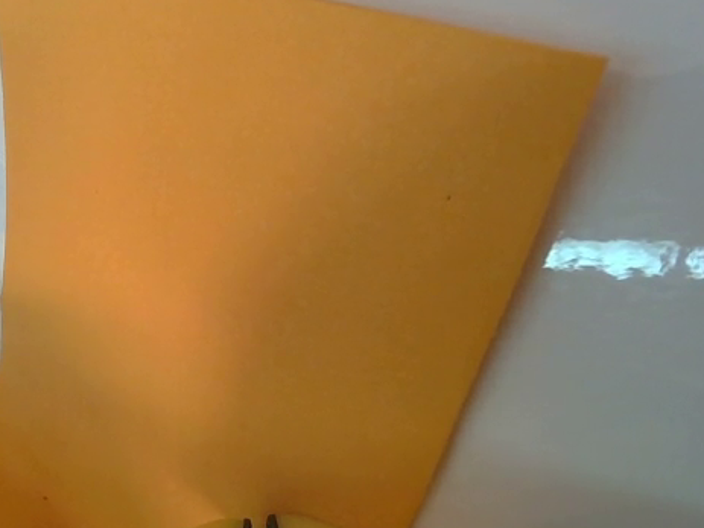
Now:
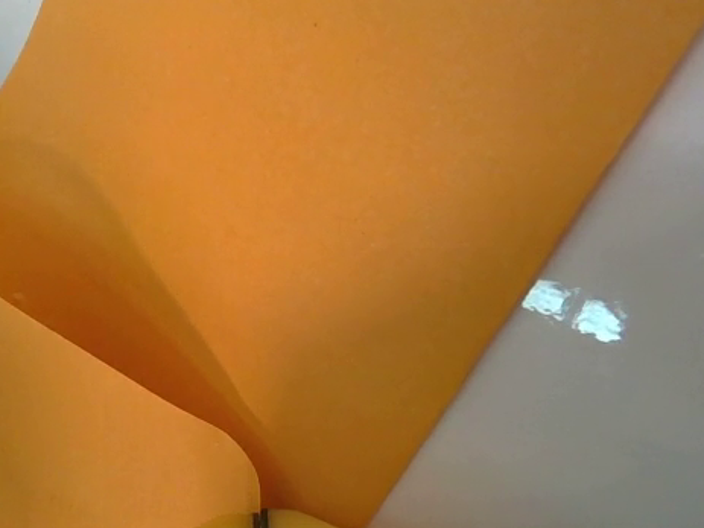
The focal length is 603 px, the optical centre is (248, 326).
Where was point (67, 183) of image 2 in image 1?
[15, 325]
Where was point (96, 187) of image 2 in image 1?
[35, 323]
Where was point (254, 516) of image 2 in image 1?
on the gripper
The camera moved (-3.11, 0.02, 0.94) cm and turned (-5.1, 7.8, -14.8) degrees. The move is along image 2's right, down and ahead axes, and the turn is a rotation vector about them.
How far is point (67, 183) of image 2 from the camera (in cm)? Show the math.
In image 1: (15, 325)
Lens distortion: small
With the camera's turn undone = (15, 325) rotated by (5.1, -7.8, 14.8) degrees = (-71, 195)
Disparity in x = -71 − 67 = -138 px
Pixels from centre = -71 − 248 = -319 px
Depth = (focal length × move right − pixels from centre × move ahead) / disparity = (603 × (-3.11) − (-319) × 0.94) / (-138) = (-1875.33 − (-299.86)) / (-138) = -1575.47 / (-138) = 11.4 cm
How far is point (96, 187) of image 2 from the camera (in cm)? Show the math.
In image 1: (35, 323)
Lens distortion: small
With the camera's turn undone = (35, 323) rotated by (5.1, -7.8, 14.8) degrees = (-48, 199)
Disparity in x = -48 − 96 = -144 px
Pixels from centre = -48 − 248 = -296 px
Depth = (focal length × move right − pixels from centre × move ahead) / disparity = (603 × (-3.11) − (-296) × 0.94) / (-144) = (-1875.33 − (-278.24)) / (-144) = -1597.09 / (-144) = 11.1 cm
